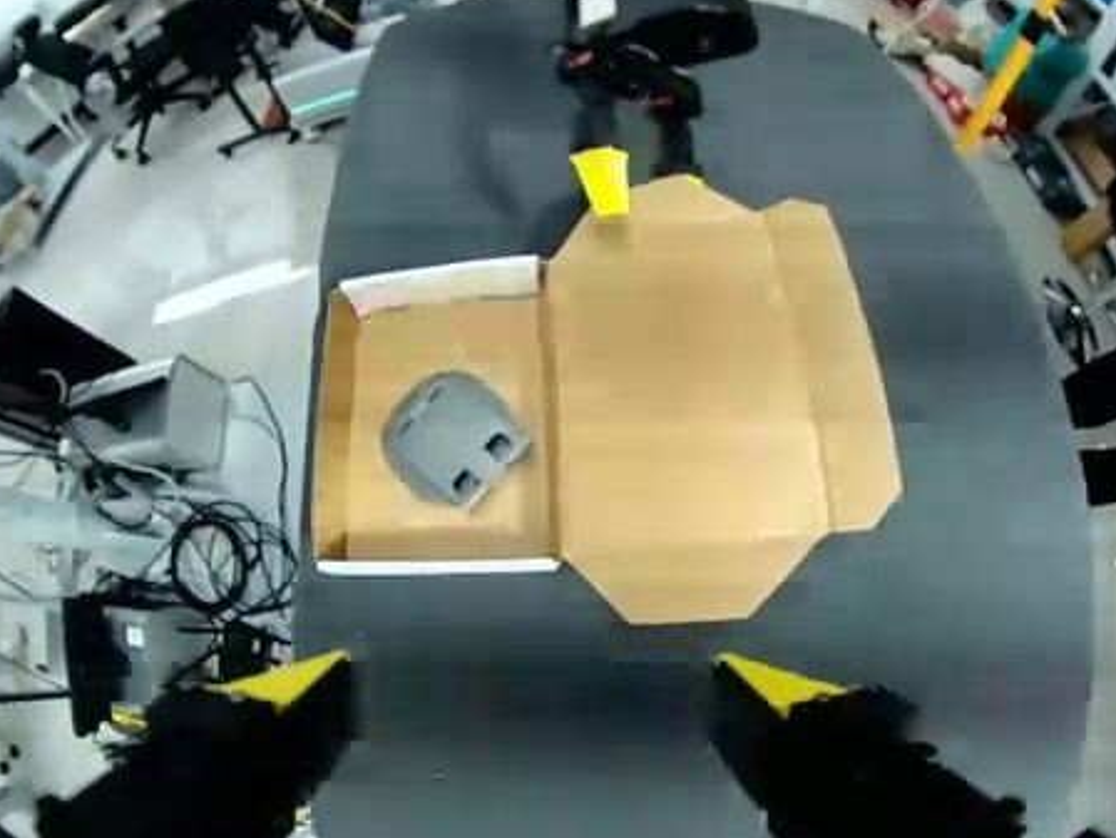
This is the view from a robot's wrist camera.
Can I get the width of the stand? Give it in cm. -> The span of the stand from edge to edge is 8.4cm.
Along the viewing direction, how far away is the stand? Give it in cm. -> The stand appears at a camera distance of 32.3cm.
